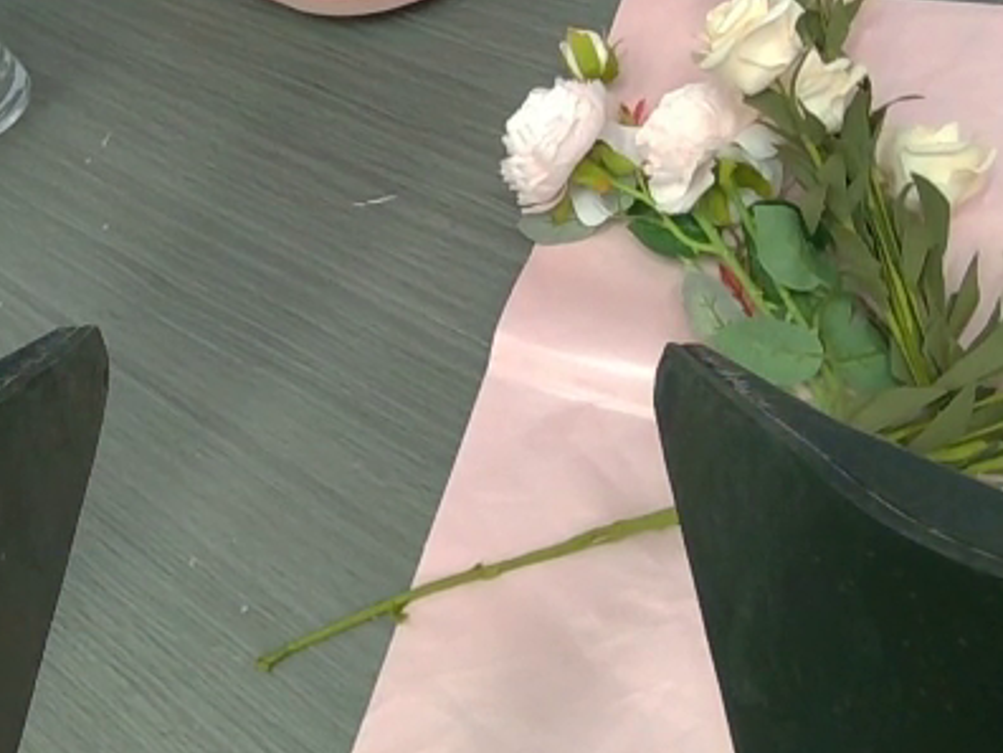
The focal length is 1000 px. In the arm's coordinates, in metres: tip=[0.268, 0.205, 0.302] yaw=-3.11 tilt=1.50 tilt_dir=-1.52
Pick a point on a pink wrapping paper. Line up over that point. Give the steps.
Pink wrapping paper: pixel (545, 713)
Going straight down, the gripper lands at: (572, 718)
Error right in the picture ≈ -0.010 m
Error up in the picture ≈ 0.001 m
Picture right, in the arm's axes = (cos(yaw), sin(yaw)) = (cos(-3.11), sin(-3.11)) = (-1.000, -0.032)
Picture up, in the arm's axes = (-sin(yaw), cos(yaw)) = (0.032, -1.000)
Move = error right · picture right + error up · picture up = -0.010 · (-1.000, -0.032) + 0.001 · (0.032, -1.000) = (0.010, -0.001) m
Target = tip + move = (0.268, 0.205) + (0.010, -0.001) = (0.278, 0.204) m
Length of the move = √(0.010² + (-0.001)²) = 0.010 m
Lined up before the move (within 0.02 m)? 0.010 < 0.02, so yes
